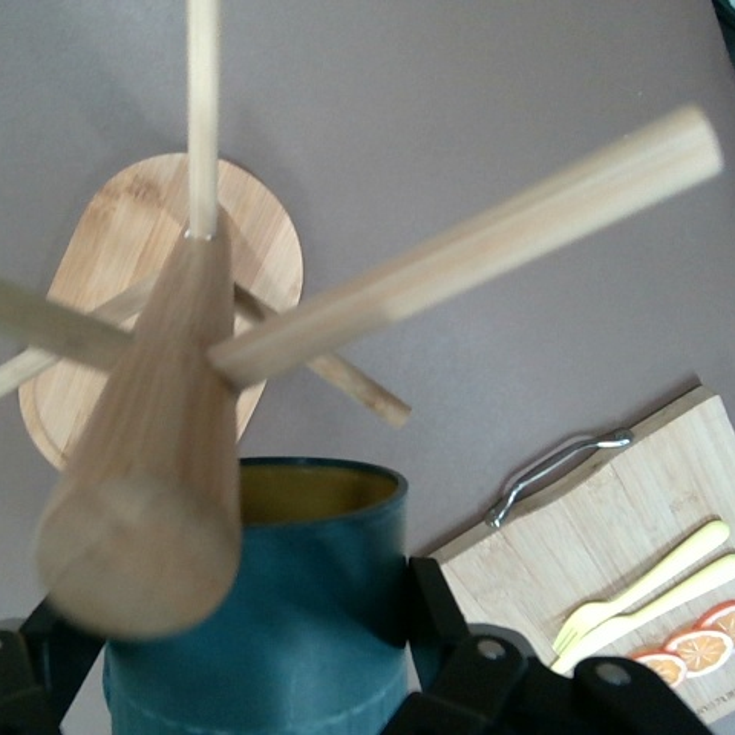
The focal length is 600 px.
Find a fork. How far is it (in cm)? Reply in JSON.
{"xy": [709, 536], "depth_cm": 43.8}
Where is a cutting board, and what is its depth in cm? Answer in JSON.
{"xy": [587, 535], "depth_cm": 43.3}
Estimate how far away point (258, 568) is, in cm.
11.6
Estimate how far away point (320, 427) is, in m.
0.40
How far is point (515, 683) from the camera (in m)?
0.10
